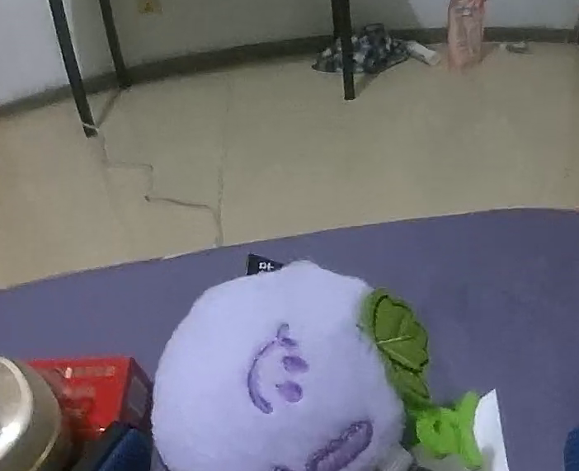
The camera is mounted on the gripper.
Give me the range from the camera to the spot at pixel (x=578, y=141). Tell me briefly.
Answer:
The range from the camera to the spot at pixel (x=578, y=141) is 1325 mm.
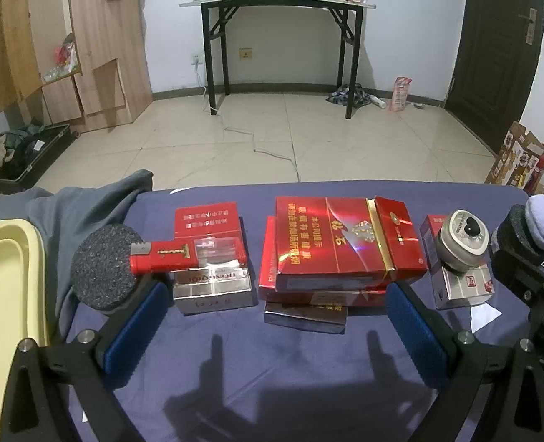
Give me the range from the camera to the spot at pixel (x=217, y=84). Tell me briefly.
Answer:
The range from the camera to the spot at pixel (x=217, y=84) is 1738 mm.
